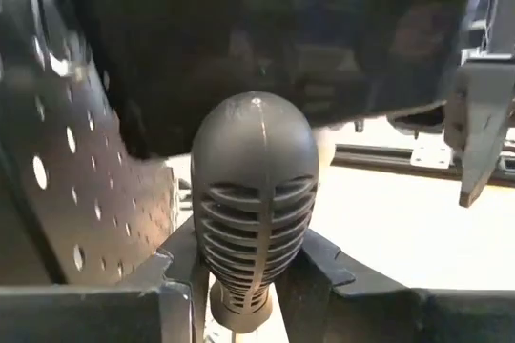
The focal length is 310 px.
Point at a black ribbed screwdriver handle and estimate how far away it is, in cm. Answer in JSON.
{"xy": [256, 191], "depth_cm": 6.1}
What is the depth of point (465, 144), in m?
0.167
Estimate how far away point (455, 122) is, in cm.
18.2
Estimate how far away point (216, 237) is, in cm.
6.9
